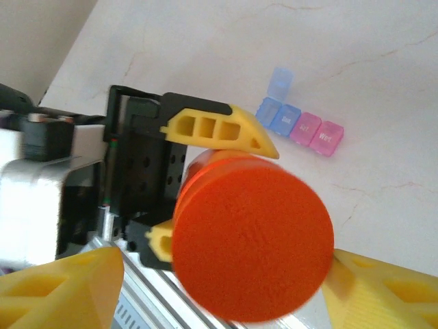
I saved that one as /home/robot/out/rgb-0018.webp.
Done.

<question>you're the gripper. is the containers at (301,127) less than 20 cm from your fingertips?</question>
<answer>No.</answer>
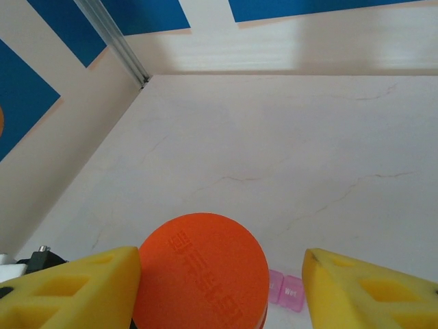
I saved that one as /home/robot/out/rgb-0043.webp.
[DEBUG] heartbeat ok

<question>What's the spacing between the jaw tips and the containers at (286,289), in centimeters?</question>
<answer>29.8</answer>
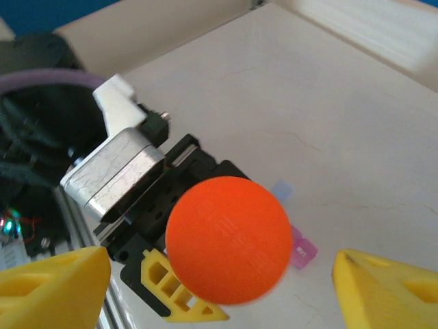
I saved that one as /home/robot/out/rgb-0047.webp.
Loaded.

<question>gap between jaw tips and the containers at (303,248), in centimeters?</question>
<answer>33.0</answer>
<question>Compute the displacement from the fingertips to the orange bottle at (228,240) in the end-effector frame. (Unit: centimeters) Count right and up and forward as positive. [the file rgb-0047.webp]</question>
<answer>[+0.2, +0.2, +0.8]</answer>
